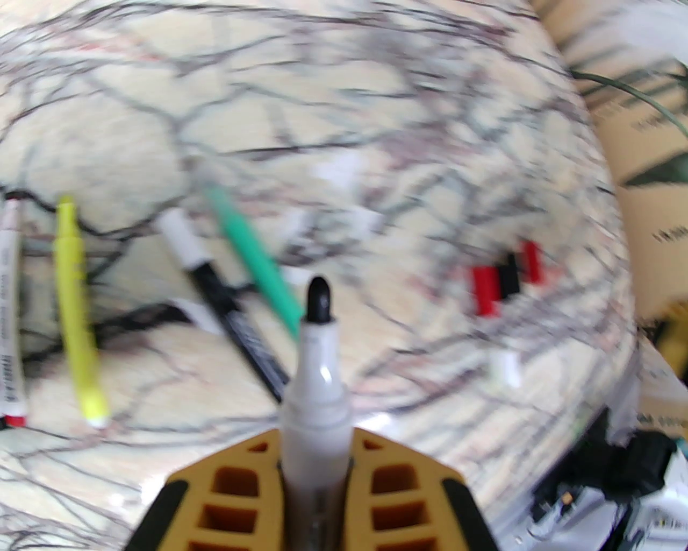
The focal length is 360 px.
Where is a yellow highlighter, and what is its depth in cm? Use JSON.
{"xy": [77, 336], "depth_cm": 14.5}
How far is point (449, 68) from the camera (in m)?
0.281
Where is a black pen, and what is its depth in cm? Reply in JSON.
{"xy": [173, 223], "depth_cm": 16.9}
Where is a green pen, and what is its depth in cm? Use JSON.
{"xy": [237, 230], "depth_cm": 18.2}
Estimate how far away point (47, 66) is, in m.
0.156
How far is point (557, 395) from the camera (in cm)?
28.5
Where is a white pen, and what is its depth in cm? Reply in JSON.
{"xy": [316, 425], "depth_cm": 5.8}
